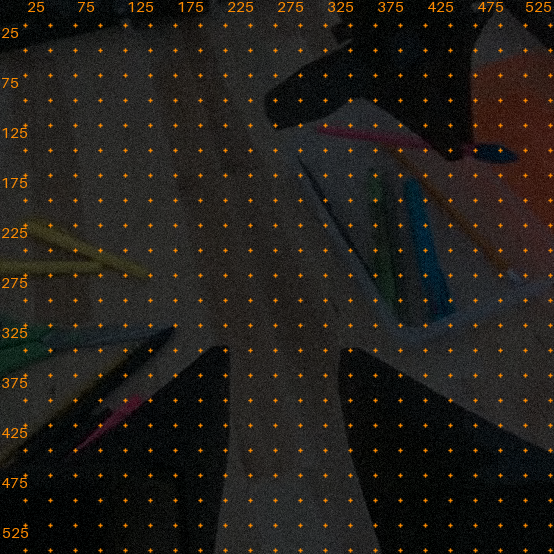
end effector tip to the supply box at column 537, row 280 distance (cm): 29.4
